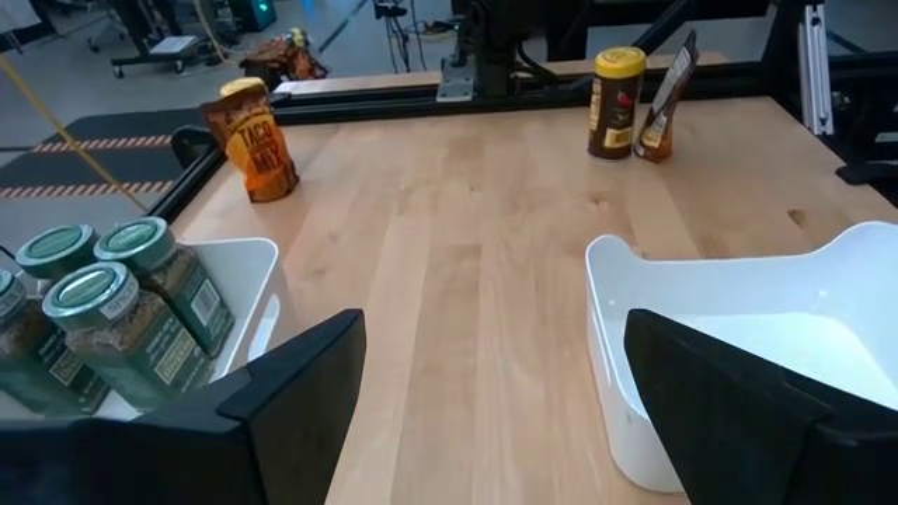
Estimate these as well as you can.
Input: If the gripper closed right now aiming at the green-lidded jar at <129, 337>, on which side of the green-lidded jar, from the camera's view, would the gripper close, left or right?
Output: Right
Input: Which direction, left or right, do you sweep the green-lidded jar to get it farther from the gripper, as the camera sees it?
Output: Left
Input: If the image were mistakenly rotated 180 degrees, which side of centre would the brown packet at <653, 147> land on, right or left?
Output: Left
Input: A shout from the camera bounces off each object. Which of the green-lidded jar or the brown packet at <653, 147> sends its echo back quicker?
Output: The green-lidded jar
Input: If two balls were rolled at equal speed straight from the camera, one to the green-lidded jar and one to the brown packet at <653, 147>, which object would be hit first, the green-lidded jar or the brown packet at <653, 147>?
Output: The green-lidded jar
